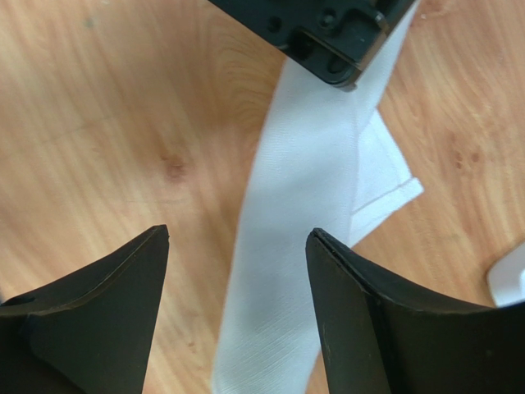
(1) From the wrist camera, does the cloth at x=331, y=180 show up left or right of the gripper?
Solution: right
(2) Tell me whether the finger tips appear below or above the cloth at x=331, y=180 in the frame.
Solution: below
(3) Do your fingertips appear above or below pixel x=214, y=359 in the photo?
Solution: above
